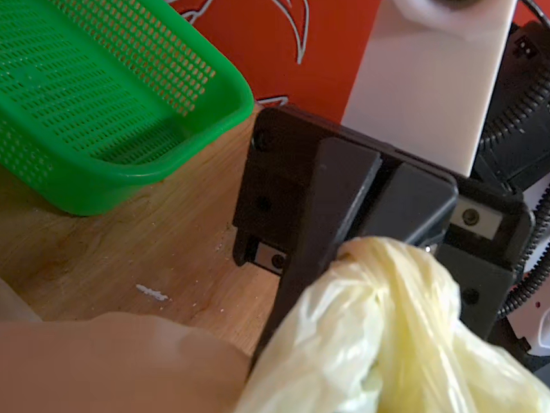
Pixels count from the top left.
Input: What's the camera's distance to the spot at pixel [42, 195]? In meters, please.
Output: 0.410 meters
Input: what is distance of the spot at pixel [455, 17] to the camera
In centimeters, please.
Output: 13.2 centimeters
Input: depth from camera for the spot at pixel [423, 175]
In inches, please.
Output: 5.3 inches
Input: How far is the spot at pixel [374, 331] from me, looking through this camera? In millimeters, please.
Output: 91 millimeters
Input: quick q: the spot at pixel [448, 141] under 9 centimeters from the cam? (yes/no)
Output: no
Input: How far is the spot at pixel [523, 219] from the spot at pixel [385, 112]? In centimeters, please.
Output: 6.1 centimeters
